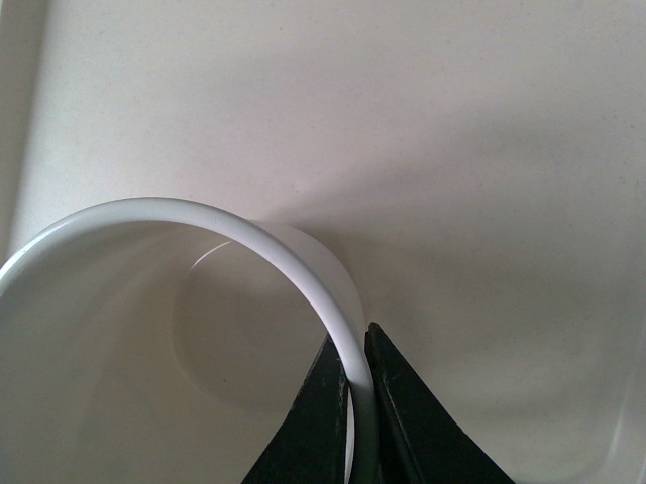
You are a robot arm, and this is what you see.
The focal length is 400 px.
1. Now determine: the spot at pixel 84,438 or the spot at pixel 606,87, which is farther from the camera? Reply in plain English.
As for the spot at pixel 84,438 and the spot at pixel 606,87, the farther away is the spot at pixel 606,87.
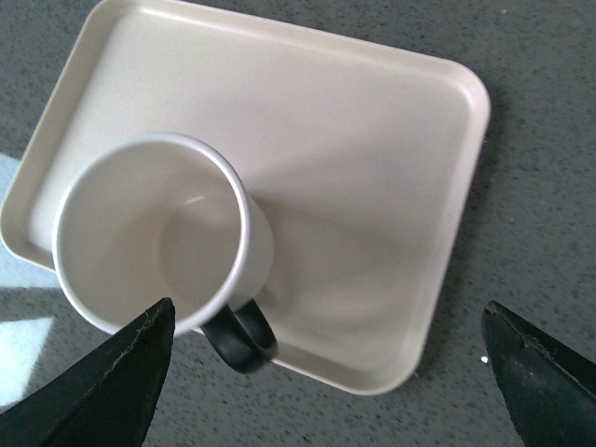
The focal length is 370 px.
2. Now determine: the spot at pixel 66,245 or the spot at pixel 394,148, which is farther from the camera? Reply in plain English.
As for the spot at pixel 66,245 and the spot at pixel 394,148, the farther away is the spot at pixel 394,148.
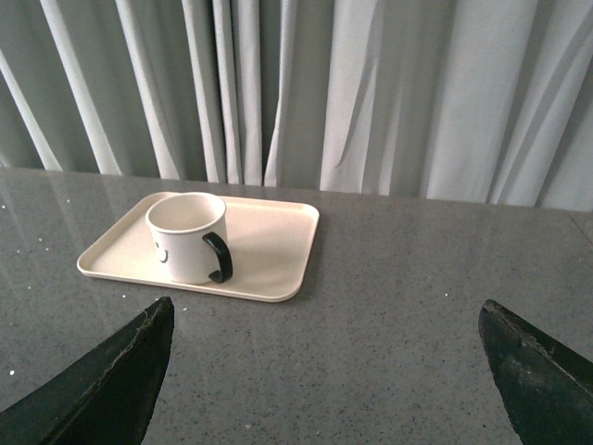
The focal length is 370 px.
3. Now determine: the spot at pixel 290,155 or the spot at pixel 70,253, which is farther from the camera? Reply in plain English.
As for the spot at pixel 290,155 and the spot at pixel 70,253, the farther away is the spot at pixel 290,155.
